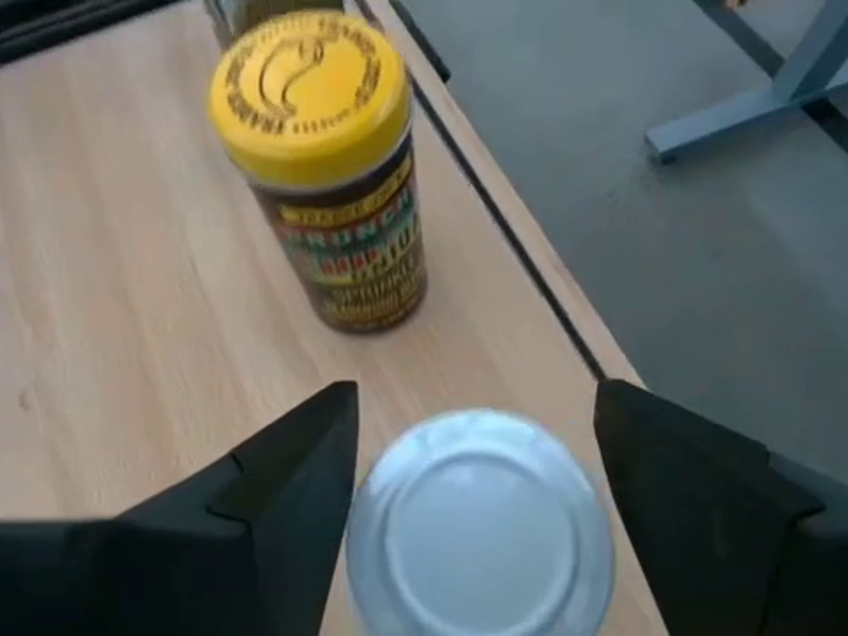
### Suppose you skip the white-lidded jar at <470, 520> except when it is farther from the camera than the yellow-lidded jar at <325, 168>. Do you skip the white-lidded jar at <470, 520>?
yes

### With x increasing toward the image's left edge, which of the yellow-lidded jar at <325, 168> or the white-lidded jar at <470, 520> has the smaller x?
the white-lidded jar

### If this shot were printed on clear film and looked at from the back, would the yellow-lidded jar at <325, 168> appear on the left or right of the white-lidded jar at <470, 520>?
right

